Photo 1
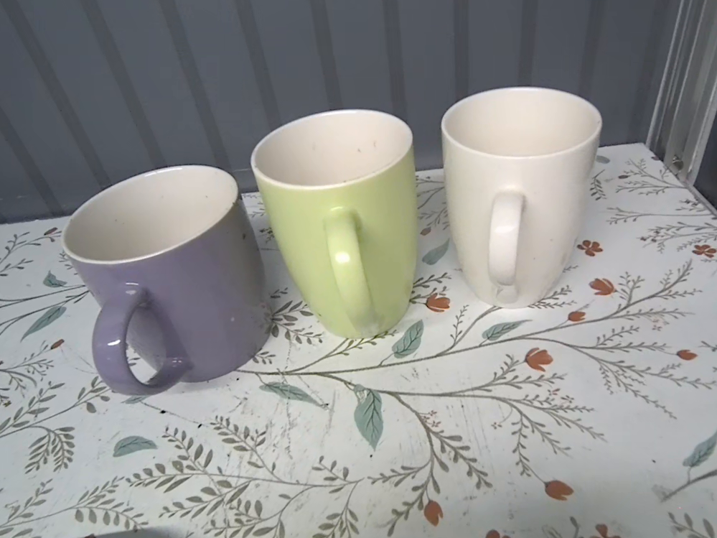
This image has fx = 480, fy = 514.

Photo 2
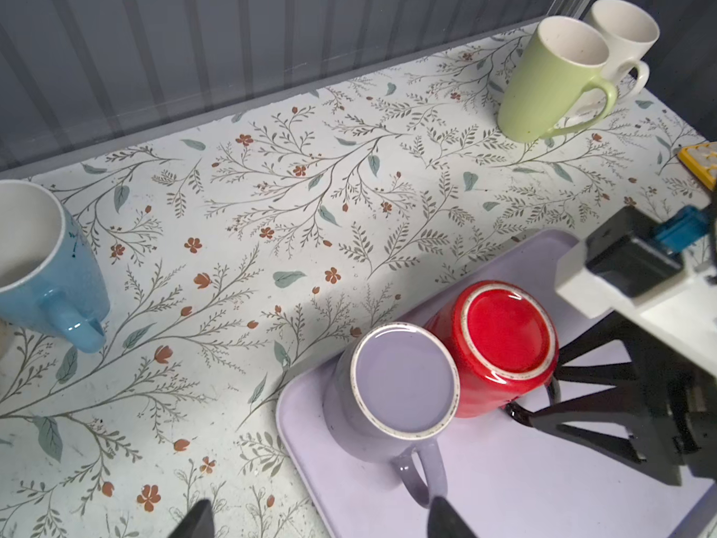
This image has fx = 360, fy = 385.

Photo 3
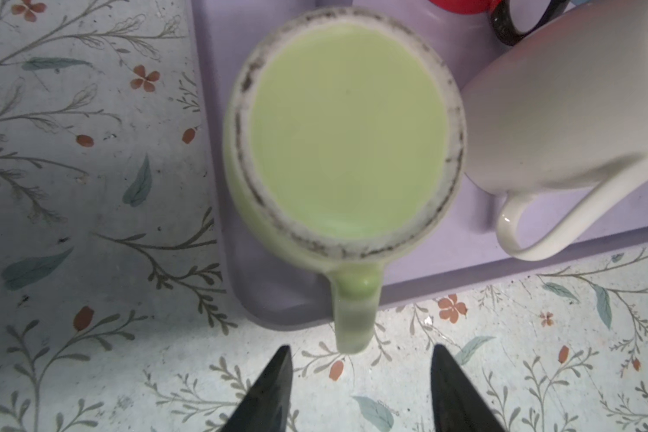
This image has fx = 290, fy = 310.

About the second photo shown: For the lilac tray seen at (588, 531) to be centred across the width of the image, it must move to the left.
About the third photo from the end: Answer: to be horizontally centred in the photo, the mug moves right.
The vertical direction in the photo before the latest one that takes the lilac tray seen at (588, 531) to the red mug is up.
